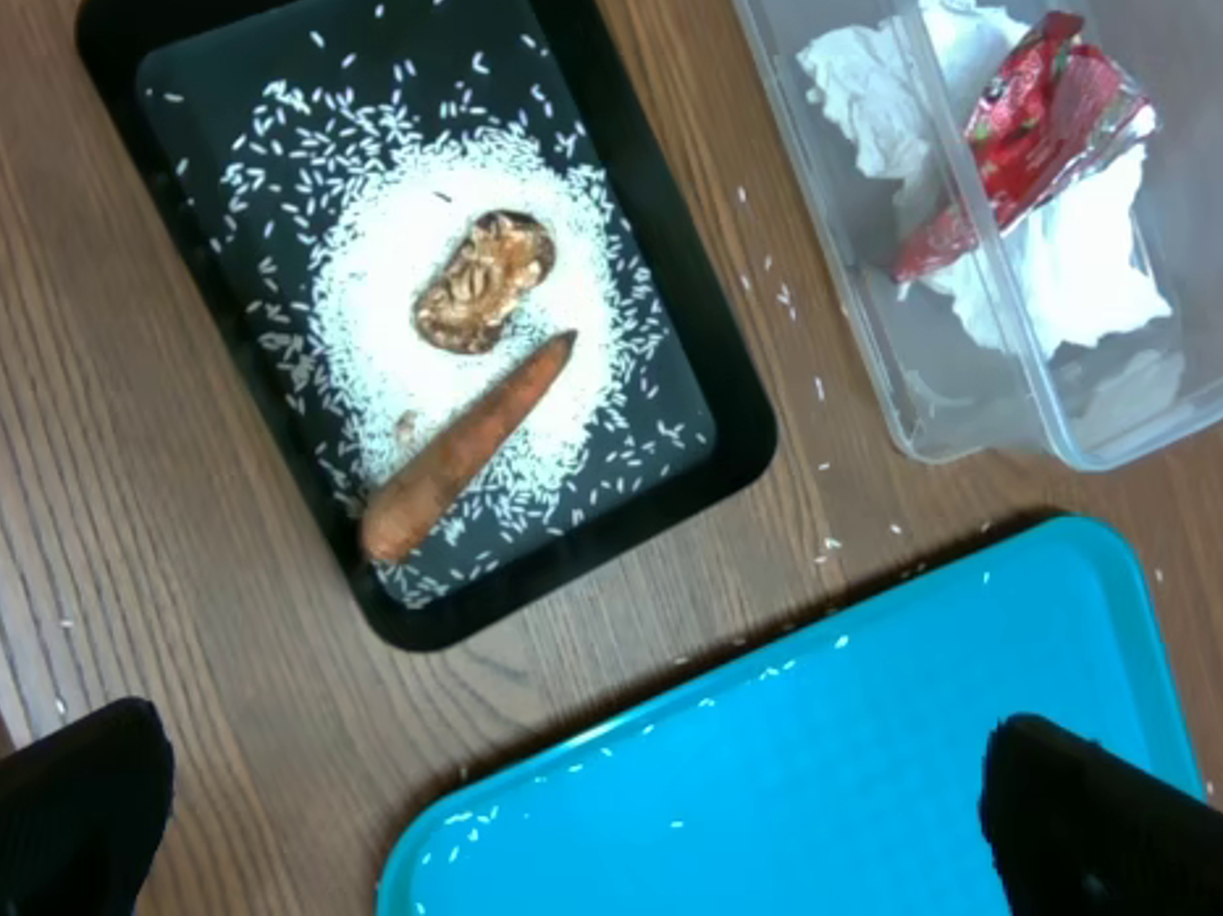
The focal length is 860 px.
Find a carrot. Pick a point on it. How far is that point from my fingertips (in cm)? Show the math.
Where the fingertips would meet: at (572, 747), depth ≈ 9.5 cm
Carrot: at (423, 492), depth ≈ 33.5 cm
Ahead = object depth - fingertip depth = 33.5 - 9.5 = 24.0 cm
Right of the fingertips ≈ -6.1 cm
Down from the fingertips ≈ -1.6 cm
Total distance = sqrt(ahead^2 + right^2 + down^2) = sqrt(24.0^2 + (-6.1)^2 + (-1.6)^2) = 24.8 cm
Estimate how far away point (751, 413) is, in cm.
37.1
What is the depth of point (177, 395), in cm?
33.7
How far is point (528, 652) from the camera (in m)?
0.376
